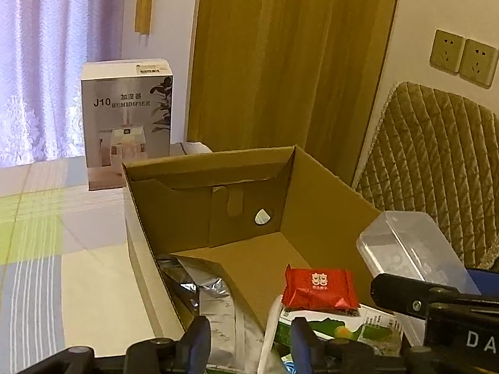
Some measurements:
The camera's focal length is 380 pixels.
**Question:** is a 1.7 centimeters opening between the fingers wide enough for the red packet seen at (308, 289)?
A. Yes B. No
**Answer:** B.

**Question:** Which way, left or right, should the red packet be dragged across the image to reach the cardboard box seen at (127, 99)?
A. left B. right
**Answer:** A.

**Question:** To end up at the cardboard box seen at (127, 99), does the red packet have to move farther from the camera or closer to it?
A. farther B. closer
**Answer:** A.

**Question:** As the frame is displayed, does the cardboard box seen at (127, 99) sit down or up from the red packet?
A. up B. down
**Answer:** A.

